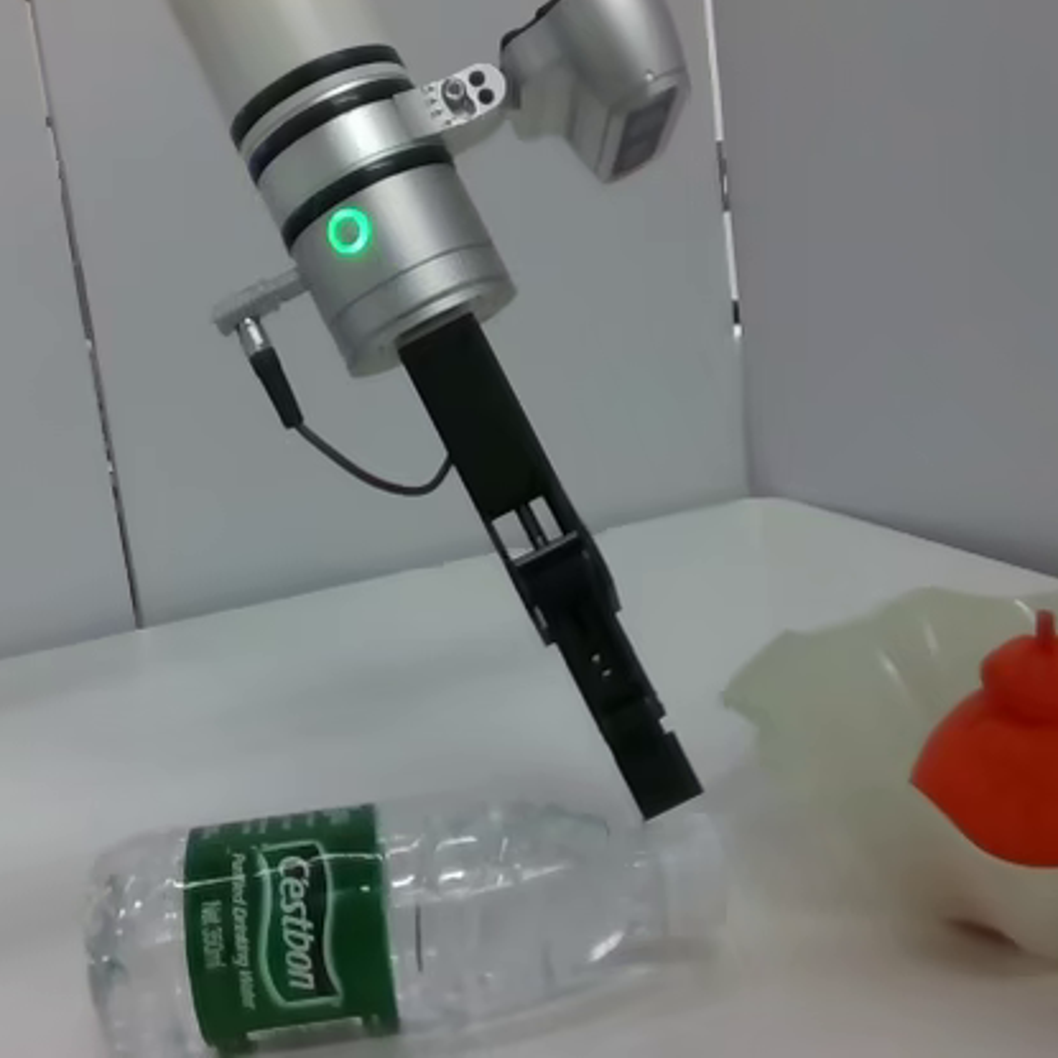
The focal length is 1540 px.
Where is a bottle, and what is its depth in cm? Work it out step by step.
Pixel: (434, 916)
Edge pixels: (87, 947), (722, 891)
Span in pixels = sqrt((722 - 87)^2 + (947 - 891)^2) = 637 px
Actual span: about 17.6 cm
Distance from the camera = focal length * actual span / span in pixels = 1540 * 17.6 / 637 = 42.5 cm
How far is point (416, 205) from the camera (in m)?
0.421
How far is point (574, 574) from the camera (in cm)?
41.5
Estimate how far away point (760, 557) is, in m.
0.856
